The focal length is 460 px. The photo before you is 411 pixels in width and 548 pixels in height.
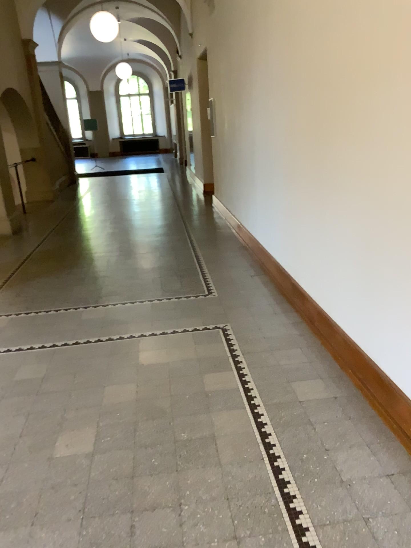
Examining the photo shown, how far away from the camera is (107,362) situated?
3121mm

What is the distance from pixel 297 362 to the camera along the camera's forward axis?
9.71 ft

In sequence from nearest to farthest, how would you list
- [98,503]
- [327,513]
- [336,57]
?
[327,513] < [98,503] < [336,57]

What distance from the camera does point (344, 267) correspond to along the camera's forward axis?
279cm

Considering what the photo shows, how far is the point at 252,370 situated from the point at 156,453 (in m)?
0.90

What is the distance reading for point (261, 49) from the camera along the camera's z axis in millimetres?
4219

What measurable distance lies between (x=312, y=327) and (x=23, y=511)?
218 cm

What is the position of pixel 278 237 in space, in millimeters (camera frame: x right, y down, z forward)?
(687, -283, 4285)

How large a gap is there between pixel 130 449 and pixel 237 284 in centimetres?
238

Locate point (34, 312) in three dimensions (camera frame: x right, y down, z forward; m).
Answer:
(-1.50, 0.39, 4.06)

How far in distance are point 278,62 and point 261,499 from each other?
10.6 ft

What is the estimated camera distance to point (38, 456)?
88.3 inches

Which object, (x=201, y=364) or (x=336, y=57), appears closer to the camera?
(x=336, y=57)

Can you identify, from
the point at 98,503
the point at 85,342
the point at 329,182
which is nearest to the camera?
the point at 98,503

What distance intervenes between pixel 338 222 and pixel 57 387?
2003 millimetres

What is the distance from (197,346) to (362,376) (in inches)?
45.3

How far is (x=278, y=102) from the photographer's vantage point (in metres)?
3.85

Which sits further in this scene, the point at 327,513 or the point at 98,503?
the point at 98,503

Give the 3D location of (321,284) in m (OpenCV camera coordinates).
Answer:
(0.82, 0.12, 3.24)

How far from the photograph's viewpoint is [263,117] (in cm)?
437

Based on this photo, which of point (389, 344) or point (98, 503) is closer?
point (98, 503)

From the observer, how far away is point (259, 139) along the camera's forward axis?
461cm

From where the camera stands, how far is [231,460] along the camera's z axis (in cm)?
214
